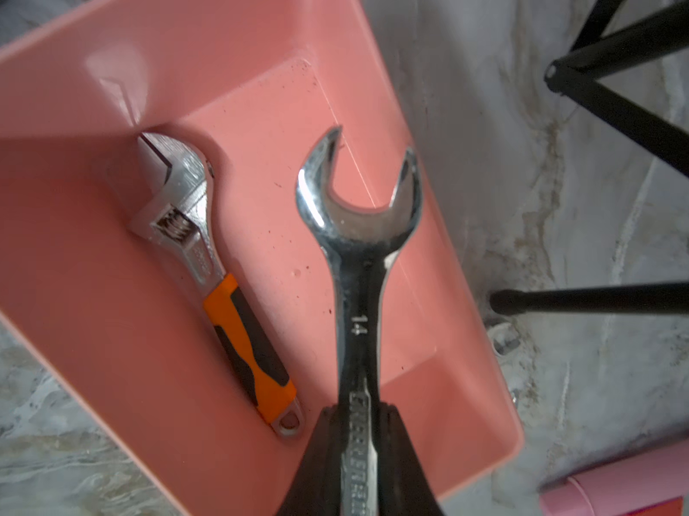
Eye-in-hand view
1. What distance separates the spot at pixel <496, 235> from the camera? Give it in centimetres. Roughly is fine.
Estimated at 21 centimetres.
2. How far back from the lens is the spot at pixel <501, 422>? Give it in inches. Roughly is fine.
Its depth is about 6 inches.
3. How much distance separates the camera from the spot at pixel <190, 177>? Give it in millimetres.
Looks like 167 millimetres.
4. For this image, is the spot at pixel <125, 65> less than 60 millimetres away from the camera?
no
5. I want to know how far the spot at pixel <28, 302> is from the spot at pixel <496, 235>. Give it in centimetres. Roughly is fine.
25 centimetres or so.
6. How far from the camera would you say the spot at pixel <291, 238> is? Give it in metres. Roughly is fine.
I'd estimate 0.19 metres.
